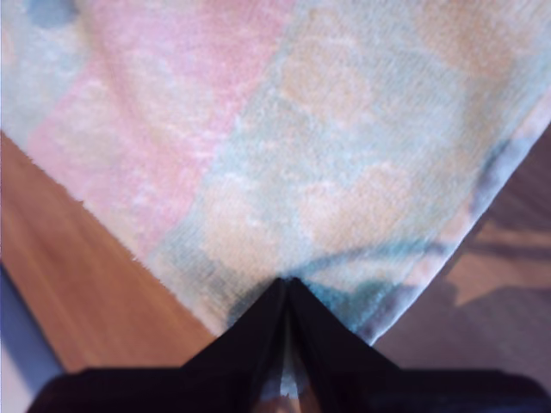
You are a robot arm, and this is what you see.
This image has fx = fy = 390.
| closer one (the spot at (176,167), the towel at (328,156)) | The towel at (328,156) |
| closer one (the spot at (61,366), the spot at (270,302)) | The spot at (270,302) |
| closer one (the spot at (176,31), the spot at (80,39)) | The spot at (176,31) |
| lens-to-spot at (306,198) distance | 12.9 cm |
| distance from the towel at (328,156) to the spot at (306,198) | 1.6 cm |
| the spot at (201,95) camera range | 14.3 cm |
